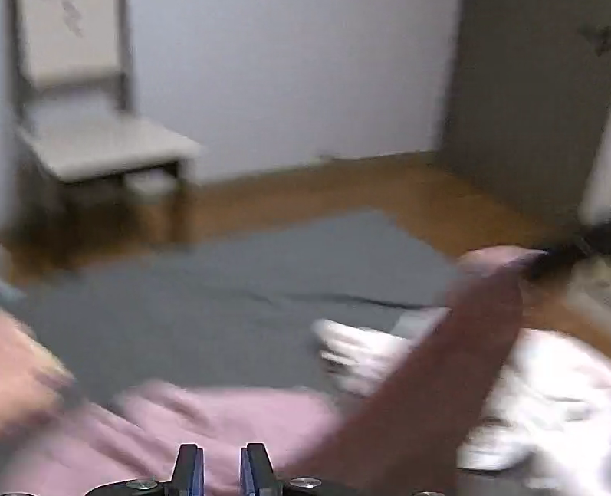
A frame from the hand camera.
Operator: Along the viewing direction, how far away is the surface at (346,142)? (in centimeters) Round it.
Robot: Approximately 256 cm.
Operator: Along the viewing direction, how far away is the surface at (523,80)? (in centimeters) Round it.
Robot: Approximately 243 cm.
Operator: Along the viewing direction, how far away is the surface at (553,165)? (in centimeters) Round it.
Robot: Approximately 241 cm.
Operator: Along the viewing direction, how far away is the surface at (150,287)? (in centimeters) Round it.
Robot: Approximately 78 cm.
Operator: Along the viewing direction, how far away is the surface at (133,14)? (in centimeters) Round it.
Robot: Approximately 172 cm.
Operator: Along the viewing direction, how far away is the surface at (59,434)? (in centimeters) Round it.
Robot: Approximately 52 cm.
